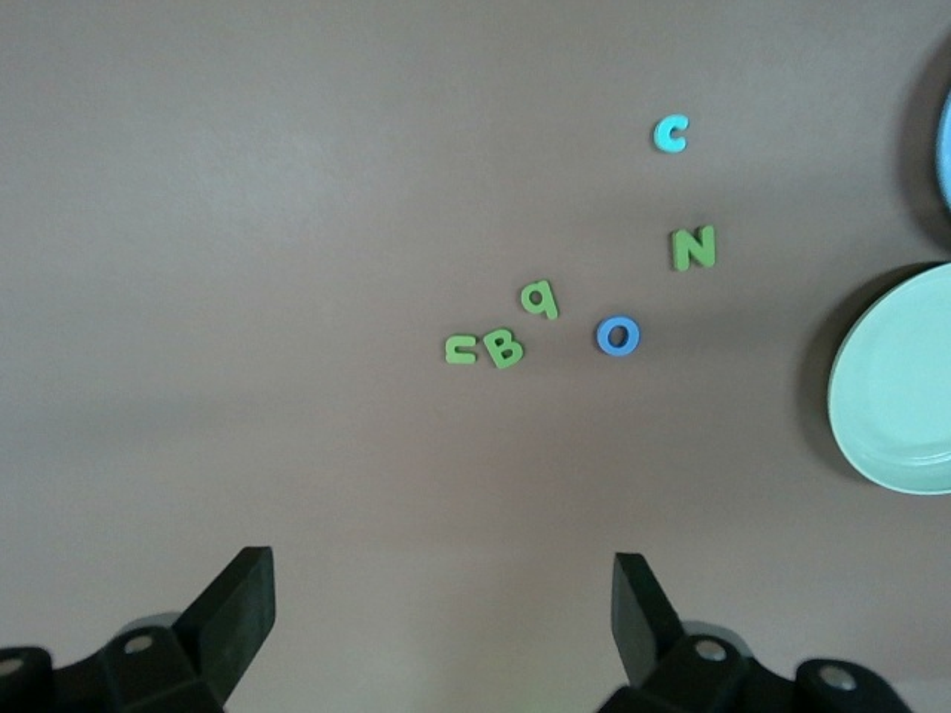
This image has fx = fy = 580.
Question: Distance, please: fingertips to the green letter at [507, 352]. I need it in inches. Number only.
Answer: 12.6

